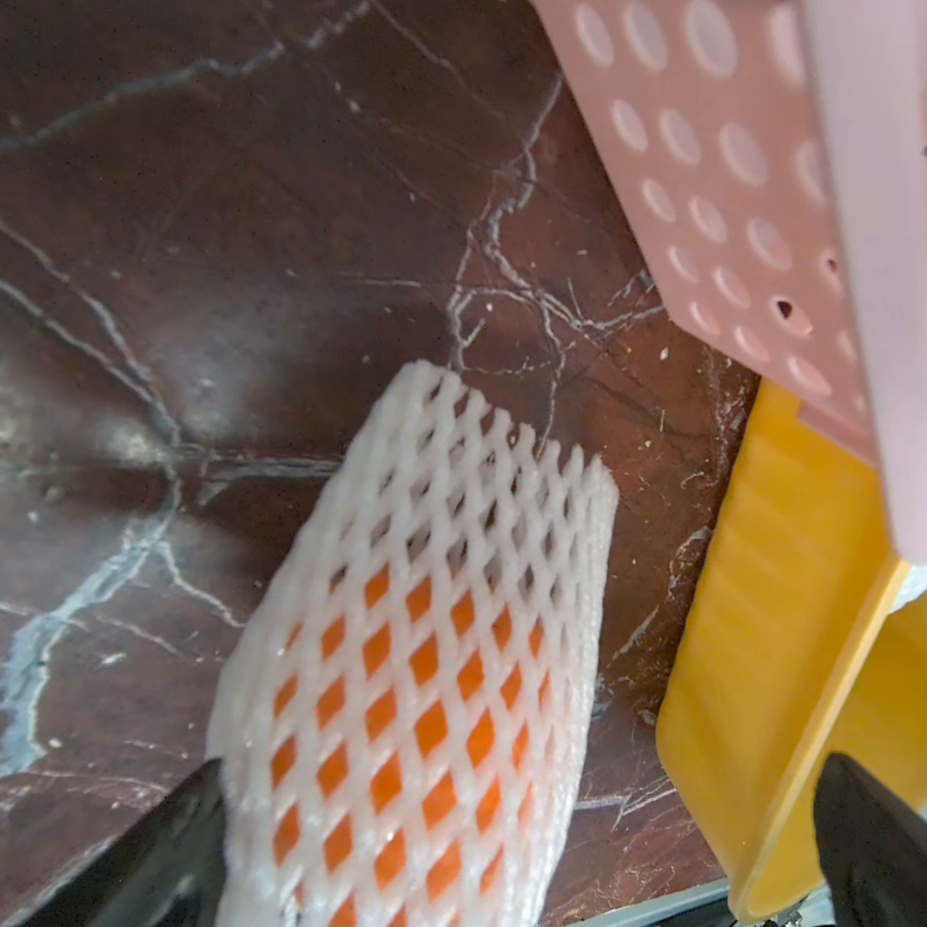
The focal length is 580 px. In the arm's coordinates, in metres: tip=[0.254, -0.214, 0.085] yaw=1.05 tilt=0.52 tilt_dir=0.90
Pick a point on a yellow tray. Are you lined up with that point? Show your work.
Yellow tray: pixel (796, 685)
Spot straight below the gripper: (513, 760)
Offset right in the picture ~ 0.093 m
Offset up in the picture ~ -0.047 m (as if seen from straight overhead; perspective puts the point's pixel above the landing spot)
Picture right, in the arm's axes = (cos(yaw), sin(yaw)) = (cos(1.05), sin(1.05)) = (0.498, 0.867)
Picture up, in the arm's axes = (-sin(yaw), cos(yaw)) = (-0.867, 0.498)
Move = offset right * picture right + offset up * picture up = 0.093 * (0.498, 0.867) + (-0.047) * (-0.867, 0.498) = (0.087, 0.057) m
Target = tip + move = (0.254, -0.214) + (0.087, 0.057) = (0.341, -0.157) m
Length of the move = sqrt(0.087**2 + 0.057**2) = 0.104 m
Lined up (within 0.02 m)? 0.104 >= 0.02, so no
